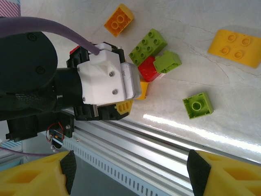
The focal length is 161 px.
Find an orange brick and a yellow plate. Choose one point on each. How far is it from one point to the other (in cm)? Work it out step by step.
Orange brick: pixel (119, 19), depth ~ 29.2 cm
Yellow plate: pixel (234, 47), depth ~ 19.6 cm
Difference across the image ~ 16.9 cm
Depth difference = 29.2 - 19.6 = 9.6 cm
Total distance = sqrt(difference across the image**2 + depth difference**2) = sqrt(16.9**2 + 9.6**2) = 19.4 cm
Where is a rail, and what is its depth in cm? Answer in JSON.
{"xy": [163, 143], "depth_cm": 29.5}
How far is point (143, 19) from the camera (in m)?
0.289
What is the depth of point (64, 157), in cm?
7.9
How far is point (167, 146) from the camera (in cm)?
28.9
